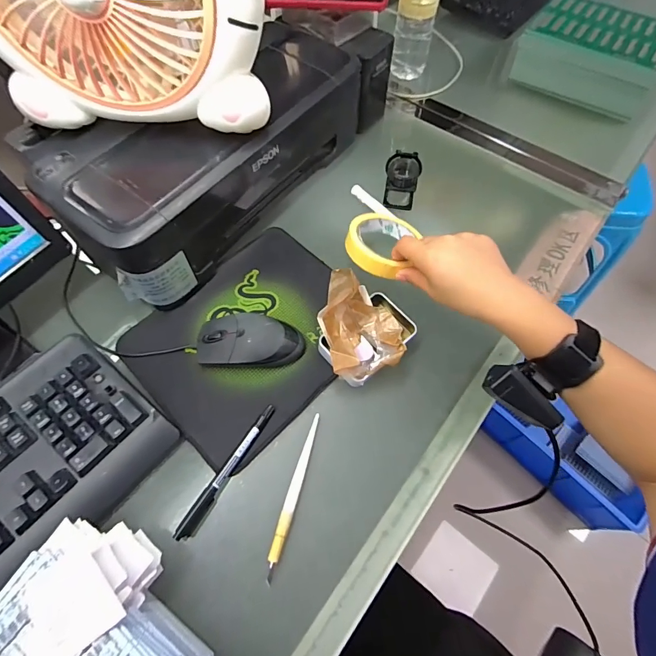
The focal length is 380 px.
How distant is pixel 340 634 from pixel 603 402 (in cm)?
29.3

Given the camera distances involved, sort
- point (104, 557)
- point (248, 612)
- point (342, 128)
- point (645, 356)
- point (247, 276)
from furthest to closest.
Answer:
1. point (645, 356)
2. point (342, 128)
3. point (247, 276)
4. point (248, 612)
5. point (104, 557)

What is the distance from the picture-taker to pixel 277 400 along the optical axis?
1.314 feet

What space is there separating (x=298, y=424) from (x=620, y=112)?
0.70 metres

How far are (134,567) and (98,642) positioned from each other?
1.83 inches

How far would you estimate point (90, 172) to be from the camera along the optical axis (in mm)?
383

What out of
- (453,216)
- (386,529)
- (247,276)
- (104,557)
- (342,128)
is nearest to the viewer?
(104,557)

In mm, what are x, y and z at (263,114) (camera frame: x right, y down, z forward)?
(-66, -218, 390)

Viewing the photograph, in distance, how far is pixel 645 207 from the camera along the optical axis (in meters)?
0.93

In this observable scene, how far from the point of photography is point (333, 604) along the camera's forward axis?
325mm

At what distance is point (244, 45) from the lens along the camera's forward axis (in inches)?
13.40

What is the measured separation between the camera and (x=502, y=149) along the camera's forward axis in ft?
1.94

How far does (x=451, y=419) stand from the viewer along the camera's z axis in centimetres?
39.7

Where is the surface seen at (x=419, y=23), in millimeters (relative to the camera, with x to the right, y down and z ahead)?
(147, -488, 613)

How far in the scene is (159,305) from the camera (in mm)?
440

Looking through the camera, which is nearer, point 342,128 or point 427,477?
point 427,477

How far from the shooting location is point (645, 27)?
60.6cm

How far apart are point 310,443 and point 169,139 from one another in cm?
35.3

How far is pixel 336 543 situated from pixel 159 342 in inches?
10.99

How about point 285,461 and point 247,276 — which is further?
point 247,276

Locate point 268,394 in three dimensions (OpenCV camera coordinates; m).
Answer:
(-0.063, 0.070, 0.404)

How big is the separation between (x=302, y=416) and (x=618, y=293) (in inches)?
56.91

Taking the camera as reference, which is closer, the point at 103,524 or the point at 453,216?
the point at 103,524
